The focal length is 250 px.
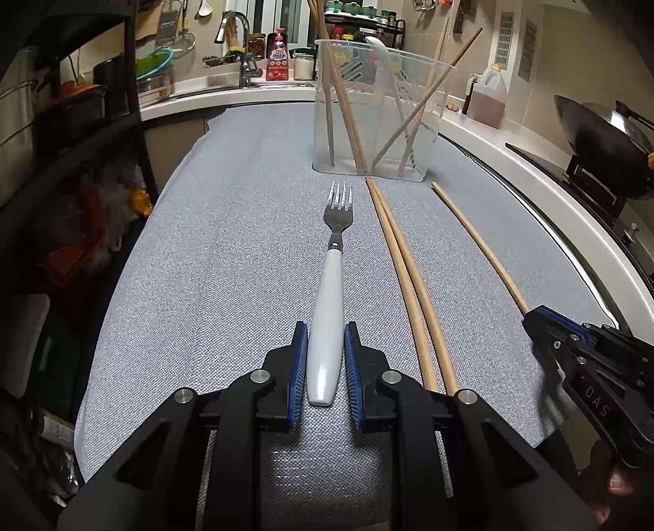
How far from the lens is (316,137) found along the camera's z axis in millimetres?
252

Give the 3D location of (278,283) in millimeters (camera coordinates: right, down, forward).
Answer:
(-30, 11, 155)

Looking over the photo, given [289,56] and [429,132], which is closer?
[429,132]

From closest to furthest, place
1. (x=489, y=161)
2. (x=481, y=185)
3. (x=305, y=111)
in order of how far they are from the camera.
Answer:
(x=481, y=185) < (x=489, y=161) < (x=305, y=111)

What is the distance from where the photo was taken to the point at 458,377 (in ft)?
0.381

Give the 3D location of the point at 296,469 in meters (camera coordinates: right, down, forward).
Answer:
(-0.013, 0.087, 0.080)

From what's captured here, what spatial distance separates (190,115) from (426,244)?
29.66 inches

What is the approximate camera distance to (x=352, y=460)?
85 mm

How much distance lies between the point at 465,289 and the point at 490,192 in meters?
0.229

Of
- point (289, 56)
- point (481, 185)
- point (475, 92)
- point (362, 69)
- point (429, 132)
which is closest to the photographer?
point (362, 69)

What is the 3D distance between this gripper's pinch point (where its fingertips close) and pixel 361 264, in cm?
6.1

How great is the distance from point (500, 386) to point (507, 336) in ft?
0.132

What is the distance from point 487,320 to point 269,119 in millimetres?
530

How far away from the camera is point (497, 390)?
0.356 ft

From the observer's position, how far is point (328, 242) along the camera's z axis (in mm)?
186

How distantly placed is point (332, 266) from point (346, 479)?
124 millimetres

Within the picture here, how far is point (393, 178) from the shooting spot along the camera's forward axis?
0.282m

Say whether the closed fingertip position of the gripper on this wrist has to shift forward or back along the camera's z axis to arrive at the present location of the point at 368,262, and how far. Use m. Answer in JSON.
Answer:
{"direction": "forward", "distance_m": 0.045}

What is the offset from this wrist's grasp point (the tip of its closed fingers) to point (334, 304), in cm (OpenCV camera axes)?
(0.4, -1.3, 0.7)

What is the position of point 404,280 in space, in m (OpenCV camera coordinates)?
(0.051, 0.010, 0.162)

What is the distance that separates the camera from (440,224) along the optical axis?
0.221 m

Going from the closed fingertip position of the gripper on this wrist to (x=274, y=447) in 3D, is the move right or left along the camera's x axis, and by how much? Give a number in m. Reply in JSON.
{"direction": "left", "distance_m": 0.023}

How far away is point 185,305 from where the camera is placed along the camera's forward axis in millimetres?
134

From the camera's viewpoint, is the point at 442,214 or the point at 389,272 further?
the point at 442,214

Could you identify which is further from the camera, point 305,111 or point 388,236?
point 305,111

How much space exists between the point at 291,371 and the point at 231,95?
75.5 centimetres

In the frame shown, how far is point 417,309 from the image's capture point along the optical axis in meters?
0.146
